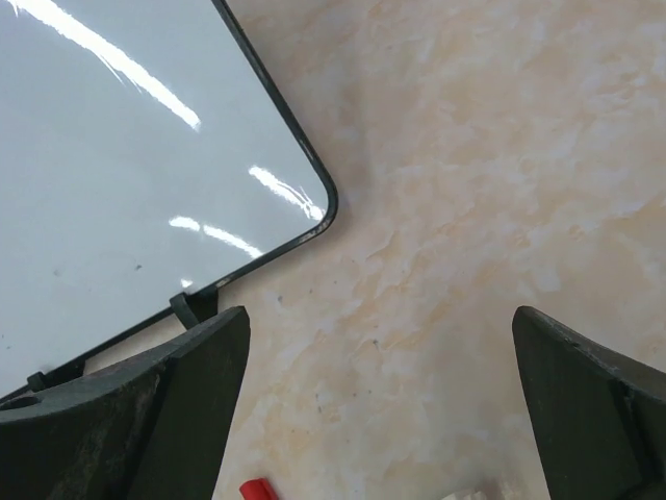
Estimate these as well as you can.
Operator: In gripper-forward terms, how far away is the whiteboard near (x=141, y=177) from the tips? Reply in plain English.
Robot: The approach depth from the fingertips to the whiteboard near (x=141, y=177) is about 14.2 centimeters.
Operator: distance left right from fingers to the whiteboard near (x=141, y=177)? Reply in plain English.
Robot: The lateral shift required before the jaws line up with the whiteboard near (x=141, y=177) is 15.8 centimeters to the left.
